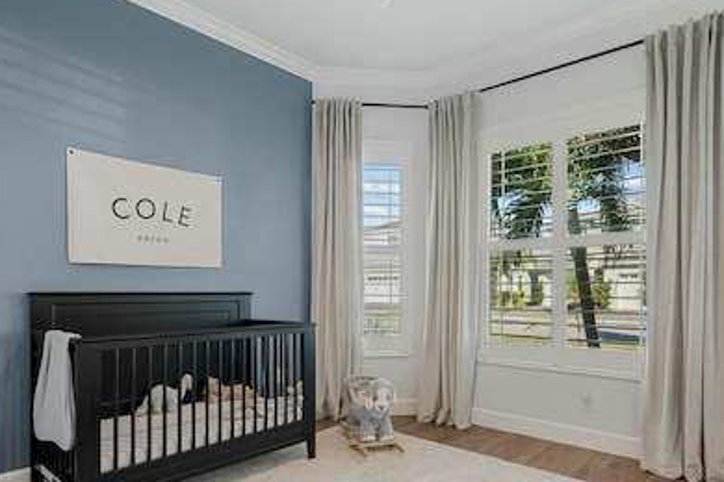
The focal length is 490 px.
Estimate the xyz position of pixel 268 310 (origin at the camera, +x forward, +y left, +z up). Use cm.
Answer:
(351, 68, -51)

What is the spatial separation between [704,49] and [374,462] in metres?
2.83

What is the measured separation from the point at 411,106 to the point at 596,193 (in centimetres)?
158

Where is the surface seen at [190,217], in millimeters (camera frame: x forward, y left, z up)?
(3040, 1054, 130)

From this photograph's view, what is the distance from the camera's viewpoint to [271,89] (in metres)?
3.66

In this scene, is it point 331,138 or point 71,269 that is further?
point 331,138

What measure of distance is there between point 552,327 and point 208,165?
249 centimetres

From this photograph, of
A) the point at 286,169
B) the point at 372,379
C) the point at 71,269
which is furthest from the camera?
the point at 286,169

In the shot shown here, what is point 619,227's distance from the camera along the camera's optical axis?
303 cm

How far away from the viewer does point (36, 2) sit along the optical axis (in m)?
2.52

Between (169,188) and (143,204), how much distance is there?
20cm

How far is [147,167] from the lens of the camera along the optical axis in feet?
9.38

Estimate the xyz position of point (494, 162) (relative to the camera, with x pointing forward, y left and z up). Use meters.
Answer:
(3.67, -0.97, 0.56)

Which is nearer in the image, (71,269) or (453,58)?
(71,269)

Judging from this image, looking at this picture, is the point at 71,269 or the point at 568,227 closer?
the point at 71,269

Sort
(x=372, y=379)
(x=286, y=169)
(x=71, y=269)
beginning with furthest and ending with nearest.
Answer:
(x=286, y=169), (x=372, y=379), (x=71, y=269)

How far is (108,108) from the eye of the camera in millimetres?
2742

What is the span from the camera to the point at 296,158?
12.5 feet

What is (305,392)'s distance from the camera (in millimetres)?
2743

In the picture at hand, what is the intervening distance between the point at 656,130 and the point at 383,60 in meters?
1.93

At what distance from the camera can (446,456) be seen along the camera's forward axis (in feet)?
9.10

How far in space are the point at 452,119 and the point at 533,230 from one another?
1030 millimetres

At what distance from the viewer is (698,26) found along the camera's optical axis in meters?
2.70
